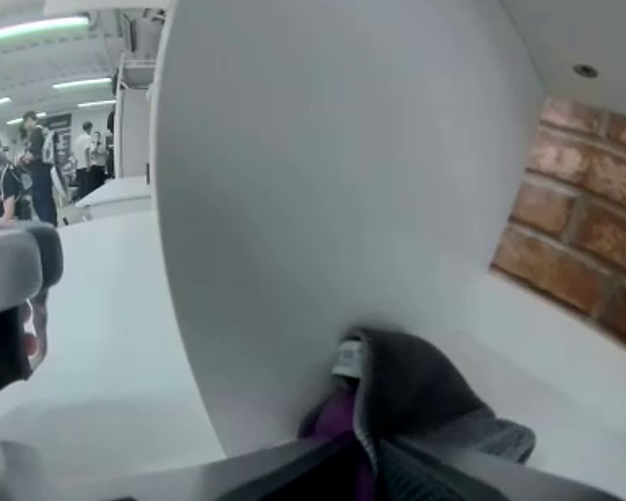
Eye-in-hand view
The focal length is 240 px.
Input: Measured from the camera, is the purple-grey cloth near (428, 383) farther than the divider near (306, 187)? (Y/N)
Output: Y.
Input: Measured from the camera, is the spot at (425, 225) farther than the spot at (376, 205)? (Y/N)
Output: Y.
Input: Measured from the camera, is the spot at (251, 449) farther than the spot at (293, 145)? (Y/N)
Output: Y.
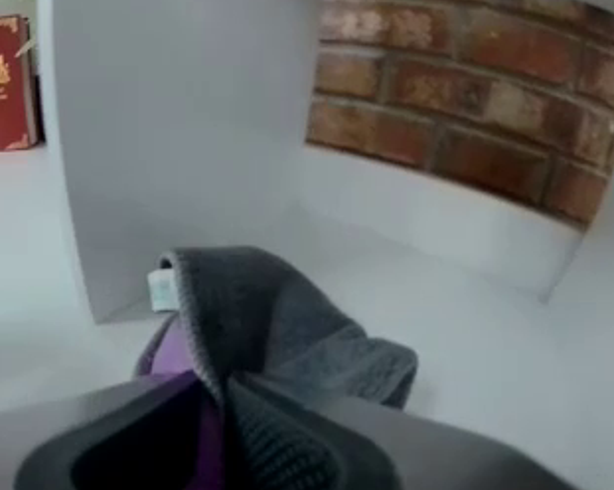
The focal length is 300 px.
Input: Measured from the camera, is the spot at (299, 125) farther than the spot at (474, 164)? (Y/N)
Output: N.
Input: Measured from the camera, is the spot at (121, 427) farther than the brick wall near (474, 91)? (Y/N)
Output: N.
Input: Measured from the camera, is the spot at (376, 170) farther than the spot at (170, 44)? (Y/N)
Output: Y.
